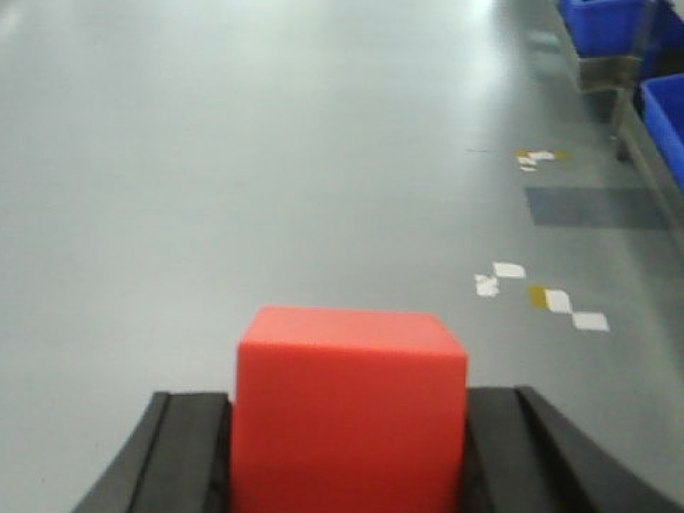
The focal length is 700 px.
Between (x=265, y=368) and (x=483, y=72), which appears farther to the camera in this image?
(x=483, y=72)

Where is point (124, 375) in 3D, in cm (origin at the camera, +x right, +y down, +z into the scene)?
(-43.5, 23.9, 140.7)

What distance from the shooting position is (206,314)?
1.532 m

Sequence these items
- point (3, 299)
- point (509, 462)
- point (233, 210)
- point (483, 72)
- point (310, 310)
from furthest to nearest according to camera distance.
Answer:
point (483, 72) → point (233, 210) → point (3, 299) → point (310, 310) → point (509, 462)

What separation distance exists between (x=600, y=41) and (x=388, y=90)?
666 mm

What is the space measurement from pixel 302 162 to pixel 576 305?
33.77 inches

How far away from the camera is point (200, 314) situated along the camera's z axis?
1.532m

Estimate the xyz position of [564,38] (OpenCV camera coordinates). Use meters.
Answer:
(0.683, -0.669, 2.145)

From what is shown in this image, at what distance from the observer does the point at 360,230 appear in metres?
1.754

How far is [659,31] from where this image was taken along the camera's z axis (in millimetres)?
1764

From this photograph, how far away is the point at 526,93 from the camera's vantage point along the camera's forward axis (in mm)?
2283

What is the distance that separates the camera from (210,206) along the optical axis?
1.835m

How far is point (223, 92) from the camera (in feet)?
7.617

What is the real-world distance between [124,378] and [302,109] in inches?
44.66

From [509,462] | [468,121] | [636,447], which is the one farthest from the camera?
[468,121]

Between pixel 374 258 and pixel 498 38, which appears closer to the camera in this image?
pixel 374 258

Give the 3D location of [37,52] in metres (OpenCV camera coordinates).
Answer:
(-1.118, -0.750, 2.569)

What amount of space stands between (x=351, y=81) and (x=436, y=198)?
711 mm

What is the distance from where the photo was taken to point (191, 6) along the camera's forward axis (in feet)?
9.483

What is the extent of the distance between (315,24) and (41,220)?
1.413 m

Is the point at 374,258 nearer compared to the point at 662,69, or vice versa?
the point at 374,258

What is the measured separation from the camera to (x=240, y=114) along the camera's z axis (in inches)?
86.86

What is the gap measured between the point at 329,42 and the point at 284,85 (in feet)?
1.212
